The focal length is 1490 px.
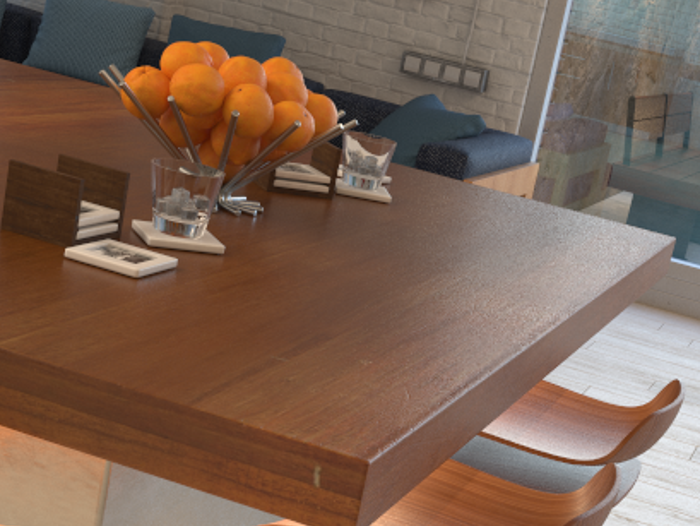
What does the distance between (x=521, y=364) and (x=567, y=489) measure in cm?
56

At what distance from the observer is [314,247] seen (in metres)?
2.05

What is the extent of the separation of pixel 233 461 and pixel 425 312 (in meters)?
0.56

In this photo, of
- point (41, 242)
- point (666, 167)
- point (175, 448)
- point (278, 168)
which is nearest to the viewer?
point (175, 448)

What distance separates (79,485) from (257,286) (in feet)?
1.01

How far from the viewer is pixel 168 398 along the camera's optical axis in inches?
51.5

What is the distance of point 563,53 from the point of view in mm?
6874

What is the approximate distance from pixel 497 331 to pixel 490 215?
0.84 meters

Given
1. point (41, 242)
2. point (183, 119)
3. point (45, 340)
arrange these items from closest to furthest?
point (45, 340) < point (41, 242) < point (183, 119)

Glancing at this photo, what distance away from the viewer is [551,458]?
2.15 meters

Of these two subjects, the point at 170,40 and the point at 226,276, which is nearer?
the point at 226,276

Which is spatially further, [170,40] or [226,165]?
[170,40]

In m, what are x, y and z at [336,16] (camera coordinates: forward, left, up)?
(7.14, 0.06, 1.14)

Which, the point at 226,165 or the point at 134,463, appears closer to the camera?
the point at 134,463

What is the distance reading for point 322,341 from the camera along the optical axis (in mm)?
1588

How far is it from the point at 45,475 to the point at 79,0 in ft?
18.0

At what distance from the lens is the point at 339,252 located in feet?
6.72

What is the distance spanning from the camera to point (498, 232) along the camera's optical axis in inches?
97.0

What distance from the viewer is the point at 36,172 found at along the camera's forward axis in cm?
177

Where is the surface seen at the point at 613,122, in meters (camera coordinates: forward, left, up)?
(6.83, -1.21, 0.64)

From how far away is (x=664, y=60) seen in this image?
6712 mm

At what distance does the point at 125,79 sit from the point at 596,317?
74 centimetres

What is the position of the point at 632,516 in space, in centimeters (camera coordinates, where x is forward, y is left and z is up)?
(397, -77, -69)
